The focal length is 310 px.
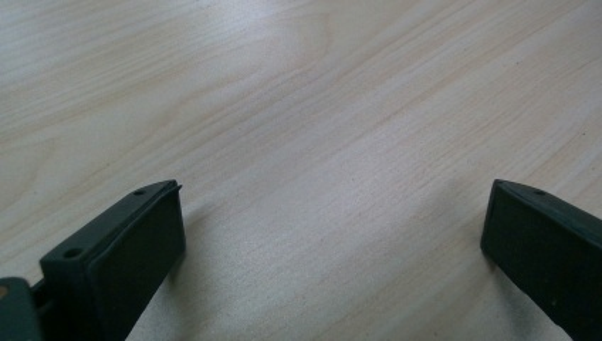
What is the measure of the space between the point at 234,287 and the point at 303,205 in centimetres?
3.3

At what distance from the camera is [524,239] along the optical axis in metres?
0.07

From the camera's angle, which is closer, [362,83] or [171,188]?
[171,188]

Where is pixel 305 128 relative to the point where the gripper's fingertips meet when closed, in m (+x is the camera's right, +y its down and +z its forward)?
(-0.008, -0.023, 0.003)

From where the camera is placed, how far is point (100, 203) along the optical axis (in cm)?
10.3

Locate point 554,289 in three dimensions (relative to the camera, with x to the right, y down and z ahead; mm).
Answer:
(54, 25, 65)

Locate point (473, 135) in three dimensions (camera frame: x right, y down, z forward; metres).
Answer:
(0.065, -0.013, 0.116)

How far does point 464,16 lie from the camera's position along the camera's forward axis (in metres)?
0.15

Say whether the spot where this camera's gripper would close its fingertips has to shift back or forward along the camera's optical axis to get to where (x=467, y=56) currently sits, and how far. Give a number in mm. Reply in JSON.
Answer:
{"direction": "forward", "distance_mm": 21}

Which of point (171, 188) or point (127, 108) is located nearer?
point (171, 188)

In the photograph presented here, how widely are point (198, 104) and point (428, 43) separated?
0.340ft

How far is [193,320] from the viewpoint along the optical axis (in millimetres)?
87

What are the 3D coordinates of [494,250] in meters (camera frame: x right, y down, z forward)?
(0.054, 0.022, 0.085)

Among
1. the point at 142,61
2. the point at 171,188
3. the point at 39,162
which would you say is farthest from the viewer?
the point at 142,61

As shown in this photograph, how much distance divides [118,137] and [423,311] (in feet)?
0.39

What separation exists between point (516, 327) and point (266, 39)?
13.9 centimetres

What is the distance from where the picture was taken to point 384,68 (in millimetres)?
131

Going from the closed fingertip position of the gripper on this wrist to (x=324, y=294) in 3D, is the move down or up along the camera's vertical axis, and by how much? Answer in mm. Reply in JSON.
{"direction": "down", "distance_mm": 29}

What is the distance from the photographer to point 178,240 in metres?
0.09

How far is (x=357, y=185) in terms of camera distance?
0.349 feet

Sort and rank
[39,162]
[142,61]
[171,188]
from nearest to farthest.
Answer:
[171,188]
[39,162]
[142,61]

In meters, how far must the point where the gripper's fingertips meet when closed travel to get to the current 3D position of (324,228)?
0.02

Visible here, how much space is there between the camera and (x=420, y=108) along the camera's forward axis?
0.12 meters

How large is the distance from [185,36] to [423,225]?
0.420 ft

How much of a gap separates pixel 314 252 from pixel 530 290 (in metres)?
0.06

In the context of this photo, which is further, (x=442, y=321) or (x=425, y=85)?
(x=425, y=85)

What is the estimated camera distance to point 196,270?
94mm
